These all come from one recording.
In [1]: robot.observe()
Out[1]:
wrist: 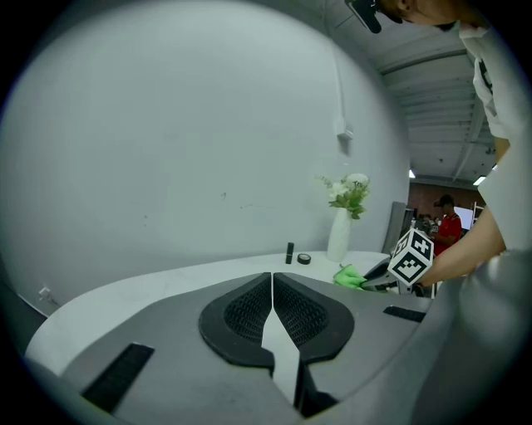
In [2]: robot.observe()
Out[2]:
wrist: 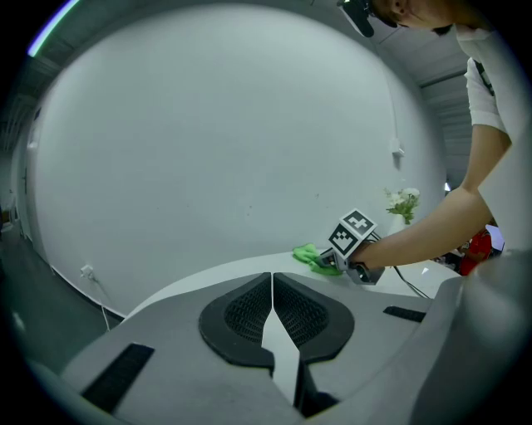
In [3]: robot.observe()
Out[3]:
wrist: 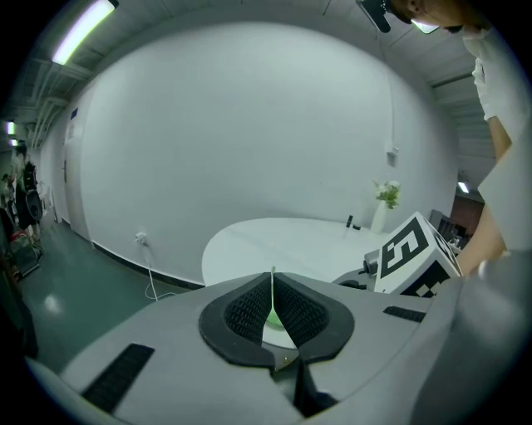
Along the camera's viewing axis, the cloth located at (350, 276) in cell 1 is 29.8 cm out.
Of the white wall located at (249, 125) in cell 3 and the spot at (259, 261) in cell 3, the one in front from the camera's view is the spot at (259, 261) in cell 3.
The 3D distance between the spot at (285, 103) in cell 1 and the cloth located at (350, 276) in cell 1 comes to 62.5 cm.
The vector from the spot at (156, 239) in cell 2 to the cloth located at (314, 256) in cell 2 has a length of 57.1 cm.
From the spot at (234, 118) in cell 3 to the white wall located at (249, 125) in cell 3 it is 9.0 cm.
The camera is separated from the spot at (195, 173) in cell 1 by 32.8 cm.
